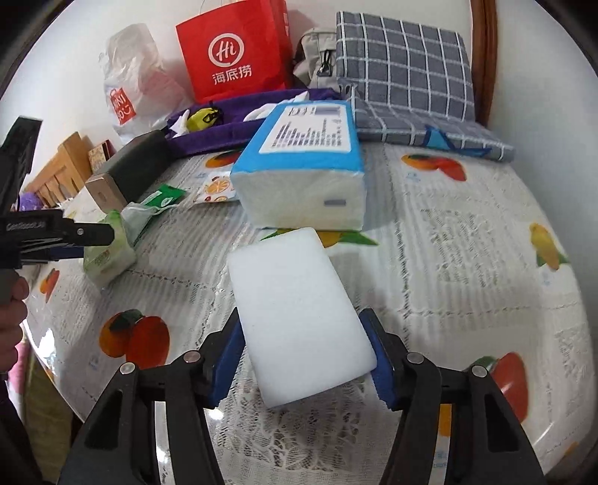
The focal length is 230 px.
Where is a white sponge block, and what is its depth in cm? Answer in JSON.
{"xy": [308, 344], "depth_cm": 8.9}
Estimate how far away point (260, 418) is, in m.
0.097
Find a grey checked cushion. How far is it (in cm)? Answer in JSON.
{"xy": [407, 73], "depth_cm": 27.8}
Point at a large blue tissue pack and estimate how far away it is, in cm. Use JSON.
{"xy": [298, 174], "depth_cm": 13.5}
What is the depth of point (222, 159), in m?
0.273
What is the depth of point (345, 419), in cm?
9.4
